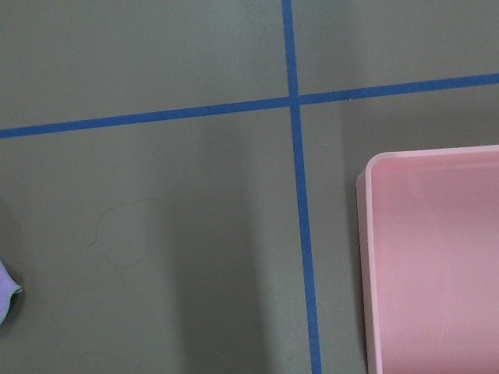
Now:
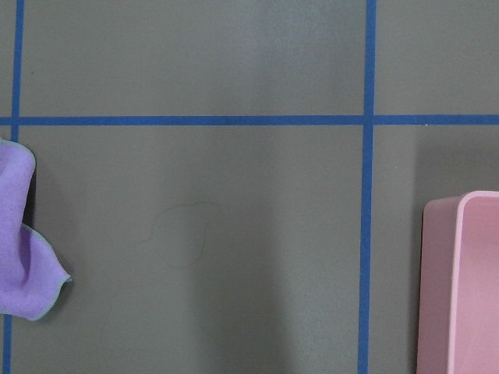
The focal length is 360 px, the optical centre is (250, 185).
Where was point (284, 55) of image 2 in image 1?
[207, 47]
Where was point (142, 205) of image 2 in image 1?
[84, 208]
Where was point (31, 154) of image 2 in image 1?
out of view
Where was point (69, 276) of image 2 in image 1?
[18, 287]
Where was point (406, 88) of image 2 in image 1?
[327, 66]
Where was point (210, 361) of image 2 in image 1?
[165, 356]
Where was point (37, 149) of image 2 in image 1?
out of view
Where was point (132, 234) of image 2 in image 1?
[78, 238]
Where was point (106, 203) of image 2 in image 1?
[49, 210]
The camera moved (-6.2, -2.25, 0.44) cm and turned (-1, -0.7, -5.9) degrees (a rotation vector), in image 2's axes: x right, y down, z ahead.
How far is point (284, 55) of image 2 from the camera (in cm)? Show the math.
In image 1: (207, 47)
Lens distortion: small
Without the rotation = (207, 47) rotated by (1, 0.7, 5.9) degrees = (226, 36)
Disparity in x = 226 - 284 = -58 px
Pixels from centre = 226 - 250 = -24 px
Depth = (focal length · move right - pixels from centre · move ahead) / disparity = (360 · (-6.2) - (-24) · 0.44) / (-58) = (-2232 - (-10.56)) / (-58) = -2221.44 / (-58) = 38.3 cm
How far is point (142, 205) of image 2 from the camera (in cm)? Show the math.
In image 1: (84, 208)
Lens distortion: small
Without the rotation = (84, 208) rotated by (1, 0.7, 5.9) degrees = (88, 185)
Disparity in x = 88 - 142 = -54 px
Pixels from centre = 88 - 250 = -162 px
Depth = (focal length · move right - pixels from centre · move ahead) / disparity = (360 · (-6.2) - (-162) · 0.44) / (-54) = (-2232 - (-71.28)) / (-54) = -2160.72 / (-54) = 40.0 cm
